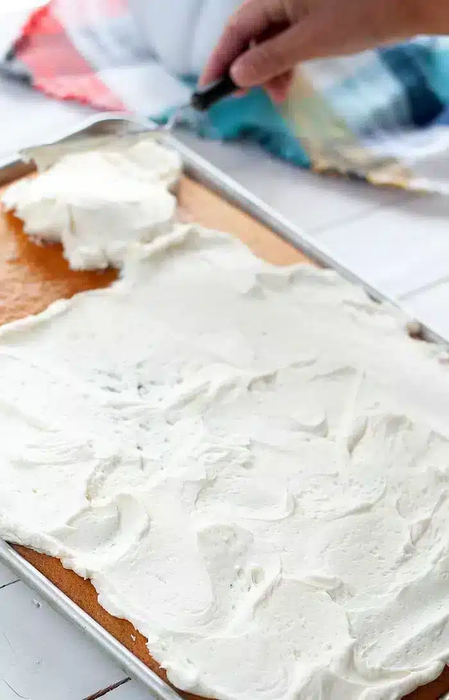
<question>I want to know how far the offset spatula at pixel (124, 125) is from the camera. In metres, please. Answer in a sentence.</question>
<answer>The offset spatula at pixel (124, 125) lies at roughly 1.251 m from the camera.</answer>
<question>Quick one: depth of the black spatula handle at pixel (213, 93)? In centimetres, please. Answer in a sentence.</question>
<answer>Along the camera's viewing axis, the black spatula handle at pixel (213, 93) is 123.0 cm out.</answer>
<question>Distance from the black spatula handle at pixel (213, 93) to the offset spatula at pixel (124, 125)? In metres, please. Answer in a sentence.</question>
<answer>The offset spatula at pixel (124, 125) and the black spatula handle at pixel (213, 93) sit about 0.093 m from each other.</answer>
